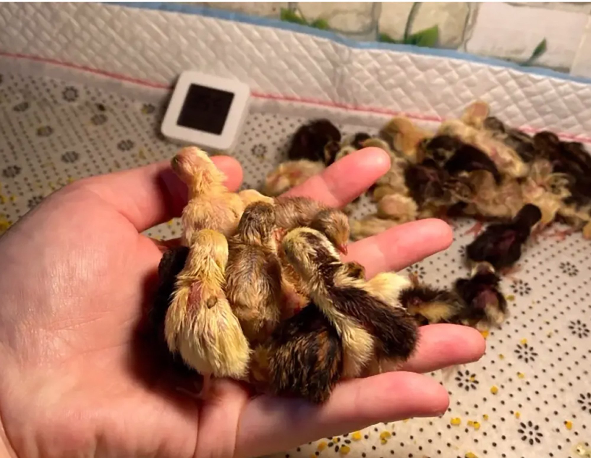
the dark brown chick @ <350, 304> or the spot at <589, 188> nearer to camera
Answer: The dark brown chick @ <350, 304>.
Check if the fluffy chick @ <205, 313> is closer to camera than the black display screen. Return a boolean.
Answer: True
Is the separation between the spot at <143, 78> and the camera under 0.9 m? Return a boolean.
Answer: True
